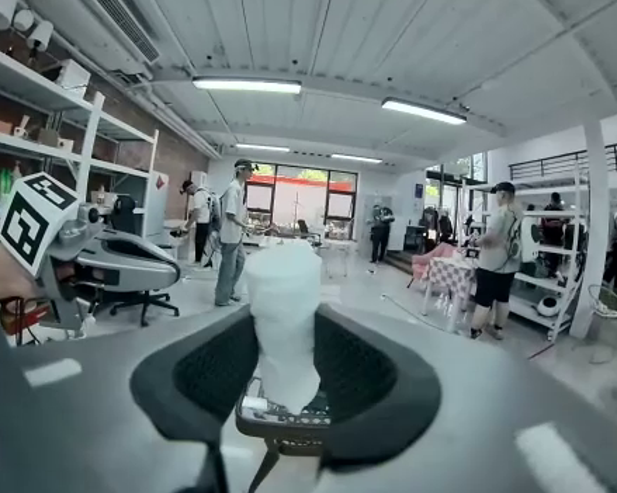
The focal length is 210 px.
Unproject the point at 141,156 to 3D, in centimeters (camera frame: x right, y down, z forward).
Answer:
(-255.9, -127.9, 246.8)

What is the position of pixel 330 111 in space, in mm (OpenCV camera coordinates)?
(412, -2177, 3020)

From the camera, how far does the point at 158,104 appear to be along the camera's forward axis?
2.050m

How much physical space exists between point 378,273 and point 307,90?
3893 millimetres

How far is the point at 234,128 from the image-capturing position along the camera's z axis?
3.702m

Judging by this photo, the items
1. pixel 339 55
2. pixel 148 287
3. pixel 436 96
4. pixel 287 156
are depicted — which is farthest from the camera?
pixel 287 156

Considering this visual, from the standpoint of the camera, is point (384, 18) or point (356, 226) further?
point (356, 226)

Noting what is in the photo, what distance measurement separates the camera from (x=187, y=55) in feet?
4.785

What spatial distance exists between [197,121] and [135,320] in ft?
12.688

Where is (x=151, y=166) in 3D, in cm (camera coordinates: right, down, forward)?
(-183.7, -87.0, 196.2)

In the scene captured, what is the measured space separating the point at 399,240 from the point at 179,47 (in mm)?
5581

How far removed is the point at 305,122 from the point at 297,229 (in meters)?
2.328

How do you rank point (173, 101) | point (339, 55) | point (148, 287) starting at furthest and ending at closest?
1. point (173, 101)
2. point (339, 55)
3. point (148, 287)

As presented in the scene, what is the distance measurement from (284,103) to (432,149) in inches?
140.87

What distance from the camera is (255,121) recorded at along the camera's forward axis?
3.559m

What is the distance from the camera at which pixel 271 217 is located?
4.695 metres

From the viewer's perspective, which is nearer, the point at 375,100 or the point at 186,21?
the point at 186,21

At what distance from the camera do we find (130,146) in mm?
2161

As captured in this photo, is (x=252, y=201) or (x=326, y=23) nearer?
(x=326, y=23)

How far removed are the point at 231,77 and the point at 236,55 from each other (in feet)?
1.275

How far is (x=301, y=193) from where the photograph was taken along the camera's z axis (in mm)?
4676

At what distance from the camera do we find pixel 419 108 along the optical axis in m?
1.992

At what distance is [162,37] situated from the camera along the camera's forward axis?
121.0cm
